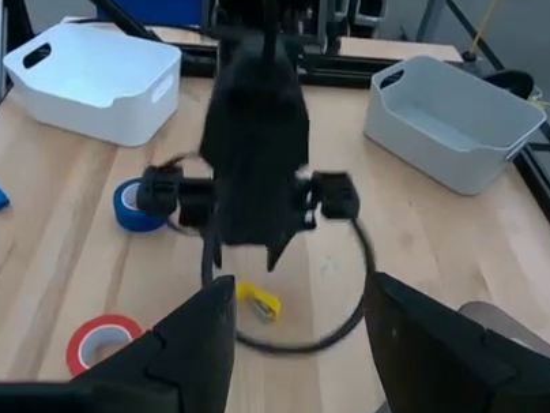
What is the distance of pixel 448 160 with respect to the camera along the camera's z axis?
1.787 ft

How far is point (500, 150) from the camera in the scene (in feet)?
1.68

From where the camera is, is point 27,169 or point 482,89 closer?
point 27,169

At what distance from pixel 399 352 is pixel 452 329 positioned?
0.01m

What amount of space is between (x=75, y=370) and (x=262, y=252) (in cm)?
20.8

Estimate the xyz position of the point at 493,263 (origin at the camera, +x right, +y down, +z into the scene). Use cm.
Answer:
(23.8, 6.3, 48.8)

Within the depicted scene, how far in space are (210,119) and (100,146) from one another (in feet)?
1.22

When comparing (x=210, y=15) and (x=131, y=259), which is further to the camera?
(x=131, y=259)

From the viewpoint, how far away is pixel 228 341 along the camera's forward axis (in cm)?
8.8

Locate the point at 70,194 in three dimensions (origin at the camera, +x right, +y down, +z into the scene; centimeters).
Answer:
(-23.6, -1.4, 49.6)

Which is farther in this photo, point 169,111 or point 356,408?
point 169,111

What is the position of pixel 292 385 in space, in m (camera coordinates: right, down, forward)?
(0.014, 0.151, 0.369)

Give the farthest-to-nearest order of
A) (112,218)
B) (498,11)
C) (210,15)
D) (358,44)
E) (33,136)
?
(498,11), (358,44), (33,136), (112,218), (210,15)

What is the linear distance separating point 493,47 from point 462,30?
224mm

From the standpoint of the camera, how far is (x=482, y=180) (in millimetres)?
547

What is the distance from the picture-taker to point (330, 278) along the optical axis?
452 millimetres

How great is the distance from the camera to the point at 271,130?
9.61 inches

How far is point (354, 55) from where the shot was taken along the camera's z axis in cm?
78.8

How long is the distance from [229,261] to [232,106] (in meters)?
0.24

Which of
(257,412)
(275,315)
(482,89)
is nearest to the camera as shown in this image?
(257,412)

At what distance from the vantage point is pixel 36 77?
0.58 metres

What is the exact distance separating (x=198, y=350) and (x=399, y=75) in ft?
2.10

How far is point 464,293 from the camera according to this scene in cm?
45.6
